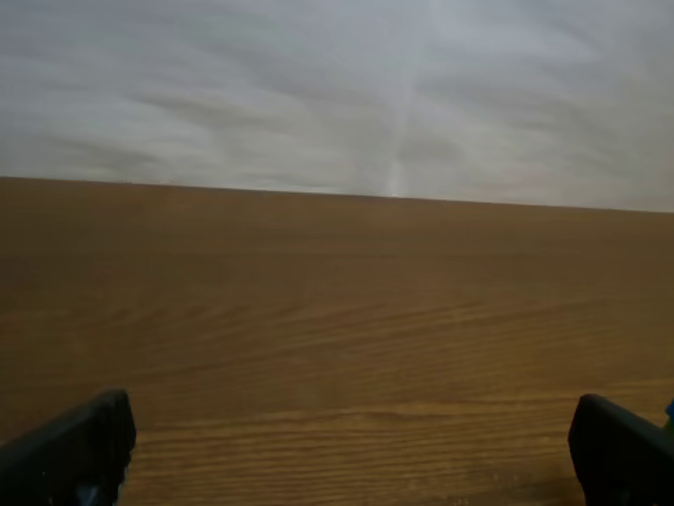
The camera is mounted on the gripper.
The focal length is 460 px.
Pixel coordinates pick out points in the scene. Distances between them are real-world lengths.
Now find how far point x=239, y=398 is from point x=55, y=166. A rough figure will do. 17 inches
Which would the camera see as farther away: point x=239, y=398 or point x=55, y=166? Point x=55, y=166
distance camera point x=395, y=174
A rough figure will do. 27 inches
Is point x=532, y=44 less than 10 inches away from where the picture was taken? Write 1 for yes and 0 for no. 0
Is point x=17, y=20 further away from the camera than point x=407, y=214? Write 1 for yes and 0 for no. 0
Find the depth of point x=601, y=232. A rough figure will do. 28 inches
